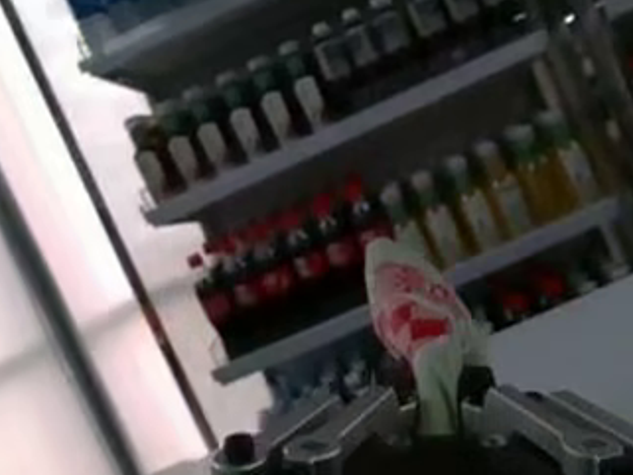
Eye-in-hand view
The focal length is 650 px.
Pixel (150, 257) is less than 300 centimetres from camera, true?
a. Yes
b. No
Answer: a.
Pixel (46, 32) is less than 80 centimetres from camera, true?
a. Yes
b. No
Answer: b.
Pixel (298, 233) is less than 85 centimetres from camera, true?
a. Yes
b. No
Answer: b.
Pixel (476, 207) is less than 87 centimetres from camera, true?
a. Yes
b. No
Answer: b.
